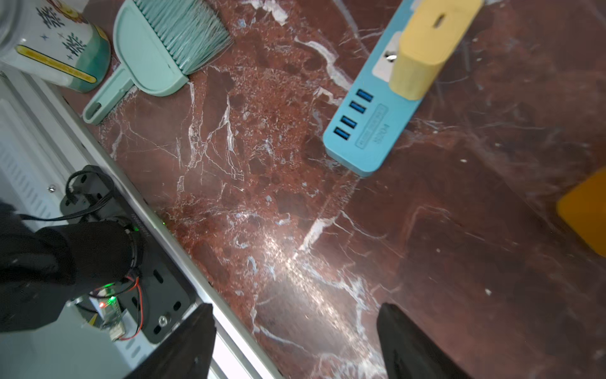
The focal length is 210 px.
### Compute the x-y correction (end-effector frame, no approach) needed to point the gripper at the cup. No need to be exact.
0.24m to the left / 0.11m up

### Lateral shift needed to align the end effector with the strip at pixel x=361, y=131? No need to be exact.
0.05m to the right

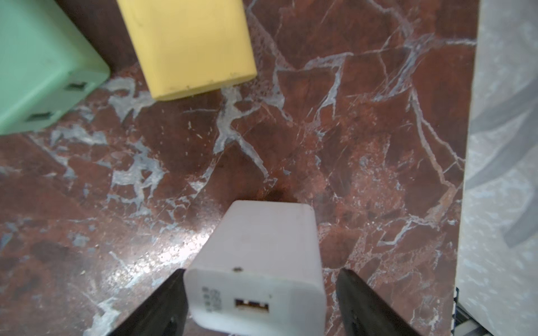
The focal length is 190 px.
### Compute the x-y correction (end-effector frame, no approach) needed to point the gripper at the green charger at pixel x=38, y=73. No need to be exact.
0.07m to the left / 0.09m up

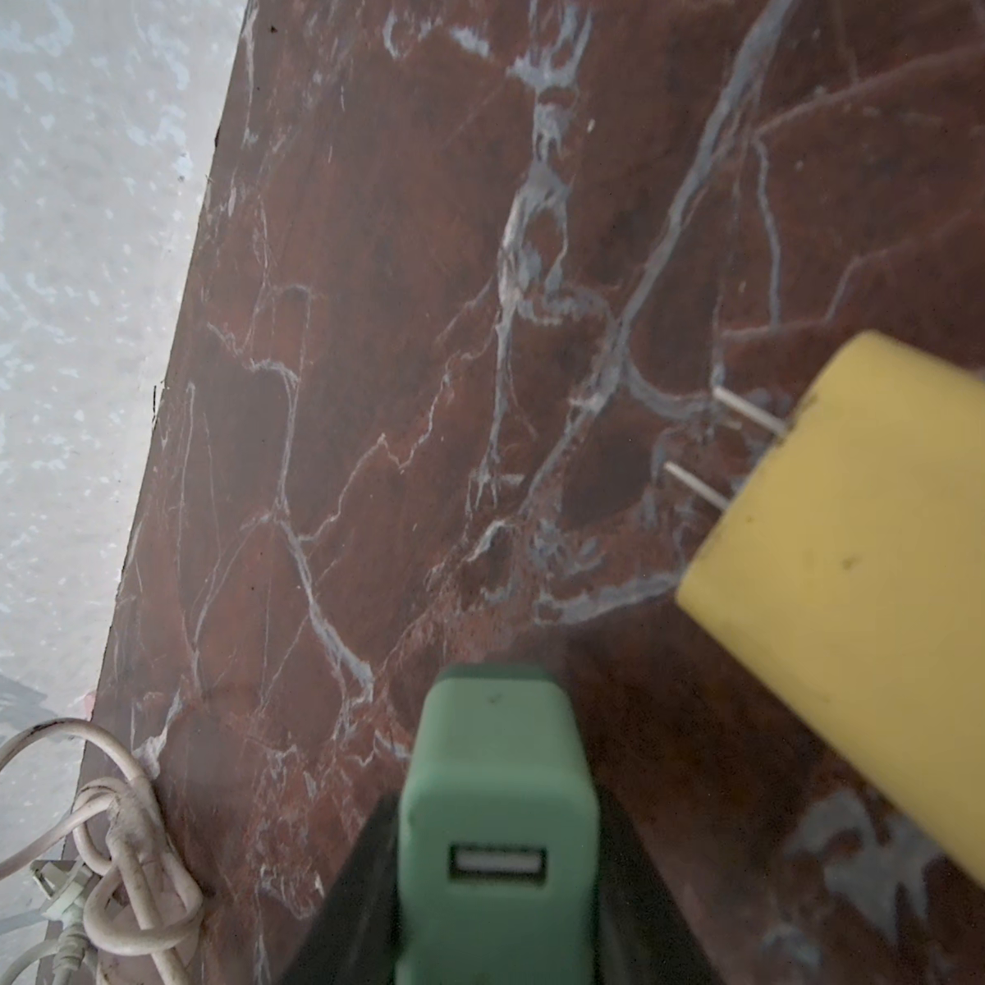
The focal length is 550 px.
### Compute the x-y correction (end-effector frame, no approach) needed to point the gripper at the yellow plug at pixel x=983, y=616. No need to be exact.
0.05m to the right / 0.05m up

